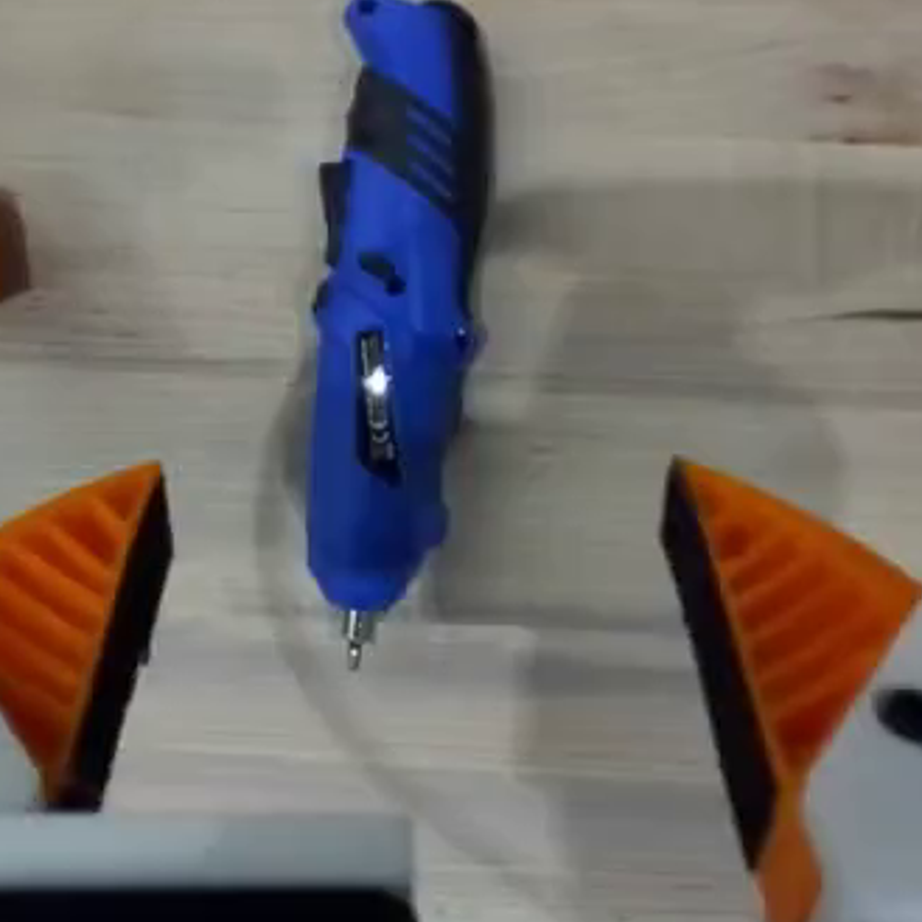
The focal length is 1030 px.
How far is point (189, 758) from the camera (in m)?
0.394
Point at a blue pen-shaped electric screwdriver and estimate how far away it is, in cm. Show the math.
Position in the image: (390, 315)
Endpoints: (316, 325), (478, 338)
Size in the image = √((478 - 316)² + (338 - 325)²) = 163 px
Physical size ≈ 5.4 cm
Depth = focal length · physical size / size in the image = 1030 · 5.4 / 163 = 34.1 cm
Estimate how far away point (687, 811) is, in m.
0.389
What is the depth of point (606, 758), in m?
0.388
